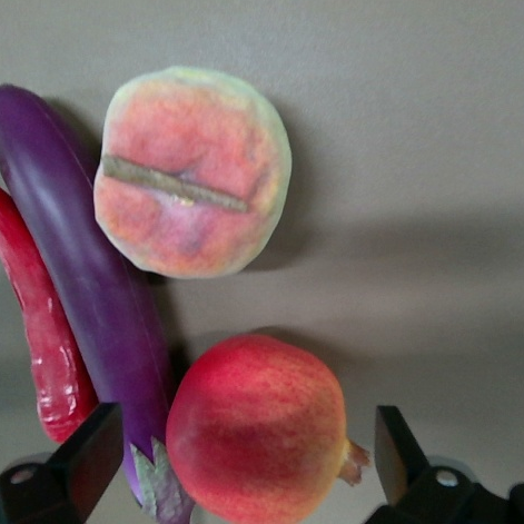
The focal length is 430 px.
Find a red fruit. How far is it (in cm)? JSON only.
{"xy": [256, 428], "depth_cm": 15.5}
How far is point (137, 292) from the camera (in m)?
0.194
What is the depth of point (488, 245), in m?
0.192
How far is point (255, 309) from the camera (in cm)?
21.6
